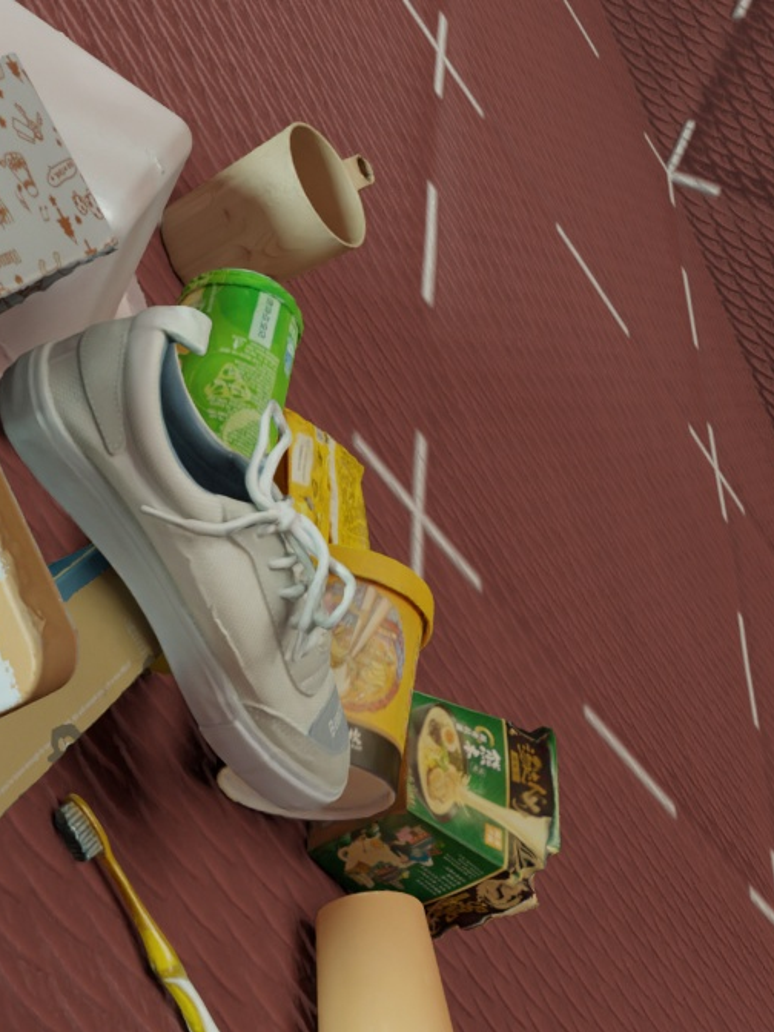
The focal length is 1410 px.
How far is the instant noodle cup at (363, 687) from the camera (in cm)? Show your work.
Opposite edges: (409, 568), (283, 815)
Actual size ~ 14.7 cm
Size in pixels = sqrt((409 - 283)**2 + (815 - 568)**2) = 277 px
Distance from the camera = focal length * actual size / size in pixels = 1410 * 14.7 / 277 = 74.8 cm
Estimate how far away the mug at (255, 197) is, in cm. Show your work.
Opposite edges: (182, 279), (364, 159)
Actual size ~ 14.1 cm
Size in pixels = sqrt((364 - 182)**2 + (279 - 159)**2) = 218 px
Distance from the camera = focal length * actual size / size in pixels = 1410 * 14.1 / 218 = 91.2 cm
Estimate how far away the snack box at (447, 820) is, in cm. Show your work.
Opposite edges: (308, 831), (560, 831)
Actual size ~ 14.4 cm
Size in pixels = 560 - 308 = 252 px
Distance from the camera = focal length * actual size / size in pixels = 1410 * 14.4 / 252 = 80.6 cm
